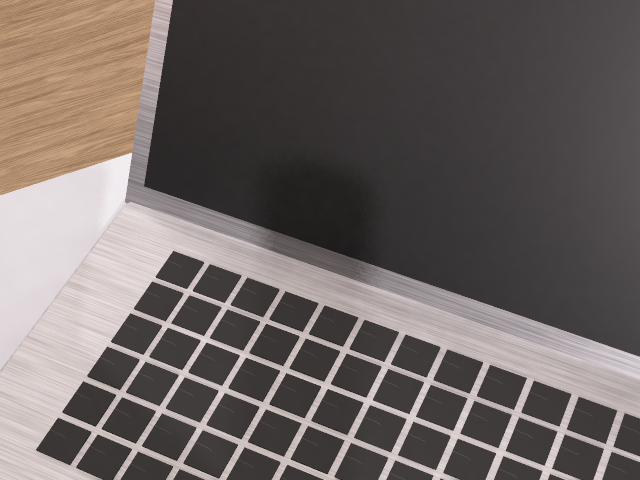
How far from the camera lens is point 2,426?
0.461m

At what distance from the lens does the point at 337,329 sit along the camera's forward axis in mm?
485

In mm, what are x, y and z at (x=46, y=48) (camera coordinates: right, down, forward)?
(-403, -282, 1667)

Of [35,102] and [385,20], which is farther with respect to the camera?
[35,102]

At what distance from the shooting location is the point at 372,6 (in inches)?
18.34

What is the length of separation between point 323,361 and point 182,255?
3.41 inches

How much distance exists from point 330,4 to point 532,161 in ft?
0.349

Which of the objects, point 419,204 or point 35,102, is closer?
point 419,204

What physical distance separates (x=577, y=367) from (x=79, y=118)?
1207mm

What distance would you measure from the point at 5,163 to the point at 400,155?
114.1cm

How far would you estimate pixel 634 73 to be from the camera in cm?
43.4

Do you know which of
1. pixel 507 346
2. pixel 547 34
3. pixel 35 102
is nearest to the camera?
pixel 547 34

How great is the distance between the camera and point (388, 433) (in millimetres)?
452

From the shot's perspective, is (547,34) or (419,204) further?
(419,204)

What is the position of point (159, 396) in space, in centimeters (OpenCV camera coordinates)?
(-6.6, 6.5, 46.6)

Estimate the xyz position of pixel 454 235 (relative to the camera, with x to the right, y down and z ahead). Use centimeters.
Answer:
(5.7, -0.2, 47.9)

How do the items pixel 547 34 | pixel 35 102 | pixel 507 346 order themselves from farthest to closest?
1. pixel 35 102
2. pixel 507 346
3. pixel 547 34

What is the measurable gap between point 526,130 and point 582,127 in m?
0.022

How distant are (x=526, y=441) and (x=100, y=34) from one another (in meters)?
1.357

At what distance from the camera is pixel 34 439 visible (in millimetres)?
457

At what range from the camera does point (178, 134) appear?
1.693 ft

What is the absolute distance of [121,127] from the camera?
1558 millimetres

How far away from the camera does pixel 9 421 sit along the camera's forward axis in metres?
0.462
